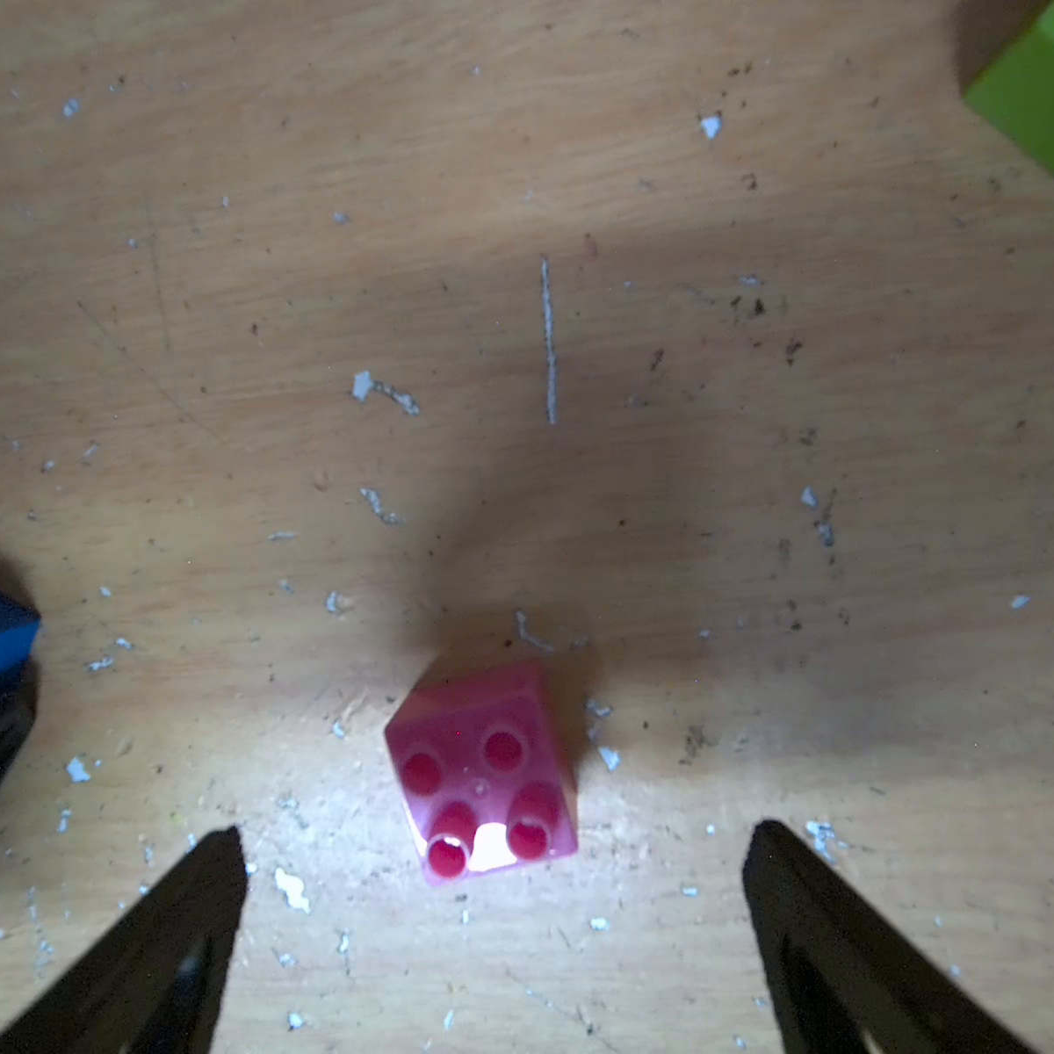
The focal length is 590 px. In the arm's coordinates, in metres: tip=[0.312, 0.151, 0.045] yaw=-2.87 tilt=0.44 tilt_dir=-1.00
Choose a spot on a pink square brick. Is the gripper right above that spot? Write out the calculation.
Pink square brick: at (472, 740)
Where the gripper would land: (492, 803)
Offset right in the picture ≈ -0.004 m
Offset up in the picture ≈ 0.012 m
Picture right, in the arm's axes = (cos(yaw), sin(yaw)) = (cos(-2.87), sin(-2.87)) = (-0.963, -0.268)
Picture up, in the arm's axes = (-sin(yaw), cos(yaw)) = (0.268, -0.963)
Move = offset right × picture right + offset up × picture up = -0.004 × (-0.963, -0.268) + 0.012 × (0.268, -0.963) = (0.007, -0.010) m
Target = tip + move = (0.312, 0.151) + (0.007, -0.010) = (0.319, 0.141) m
Length of the move = √(0.007² + (-0.010)²) = 0.012 m
Lined up (within 0.02 m)? 0.012 < 0.02, so yes
